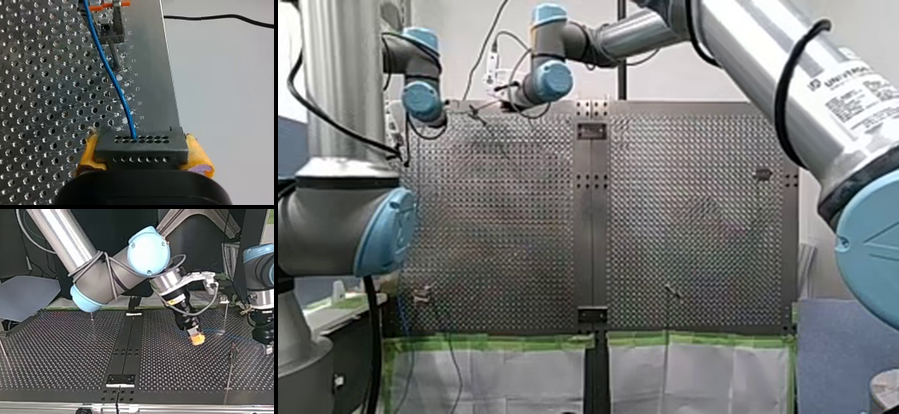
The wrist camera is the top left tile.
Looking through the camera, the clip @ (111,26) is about 241 mm away.
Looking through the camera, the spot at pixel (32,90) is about 360 mm away.
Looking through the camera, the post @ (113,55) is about 315 mm away.
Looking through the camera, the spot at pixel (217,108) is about 356 mm away.
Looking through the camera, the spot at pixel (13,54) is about 363 mm away.
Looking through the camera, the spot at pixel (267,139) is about 352 mm away.
